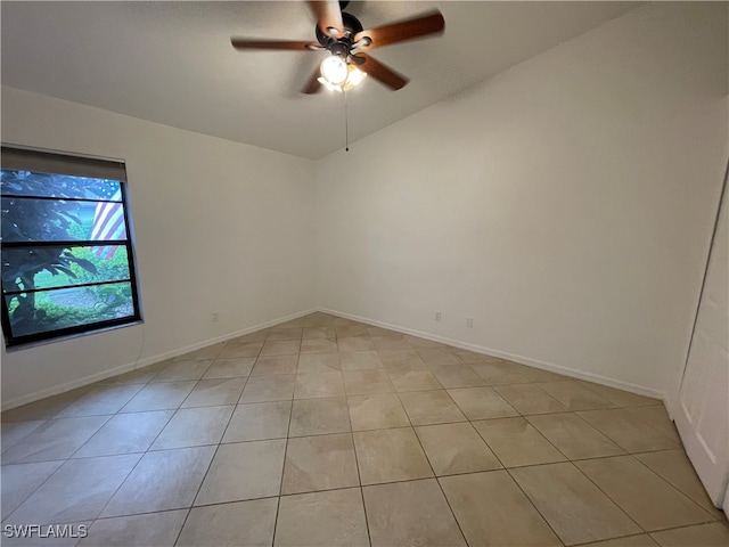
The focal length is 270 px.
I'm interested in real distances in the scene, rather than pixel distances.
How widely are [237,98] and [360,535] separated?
10.8 feet

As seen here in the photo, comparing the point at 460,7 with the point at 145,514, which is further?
the point at 460,7

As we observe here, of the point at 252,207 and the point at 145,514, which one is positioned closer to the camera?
the point at 145,514

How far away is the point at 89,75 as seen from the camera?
6.51ft

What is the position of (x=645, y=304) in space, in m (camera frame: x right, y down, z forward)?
(2.26, 0.25, 2.20)

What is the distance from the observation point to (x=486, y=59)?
96.7 inches

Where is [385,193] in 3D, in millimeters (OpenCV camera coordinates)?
(280, -1068, 3627)

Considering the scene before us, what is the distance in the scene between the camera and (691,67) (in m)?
1.91

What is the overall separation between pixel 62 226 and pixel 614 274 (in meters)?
4.73

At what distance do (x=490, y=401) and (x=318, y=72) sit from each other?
2812 mm

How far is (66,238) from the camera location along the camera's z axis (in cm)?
238

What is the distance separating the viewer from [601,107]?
2.22 m

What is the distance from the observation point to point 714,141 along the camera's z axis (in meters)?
1.86

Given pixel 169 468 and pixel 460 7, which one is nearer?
pixel 169 468

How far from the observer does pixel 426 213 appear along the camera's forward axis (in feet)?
10.8

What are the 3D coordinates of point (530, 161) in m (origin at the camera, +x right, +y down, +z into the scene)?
(1.57, -1.06, 2.58)

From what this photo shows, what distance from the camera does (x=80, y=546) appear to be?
1192 mm

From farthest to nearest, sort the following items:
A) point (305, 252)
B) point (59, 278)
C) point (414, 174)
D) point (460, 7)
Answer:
point (305, 252)
point (414, 174)
point (59, 278)
point (460, 7)

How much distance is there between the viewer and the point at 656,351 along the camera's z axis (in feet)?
7.16

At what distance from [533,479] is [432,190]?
8.90 feet

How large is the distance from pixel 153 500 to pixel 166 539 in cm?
26

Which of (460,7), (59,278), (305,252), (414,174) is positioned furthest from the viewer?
(305,252)

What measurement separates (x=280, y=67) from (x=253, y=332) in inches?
119
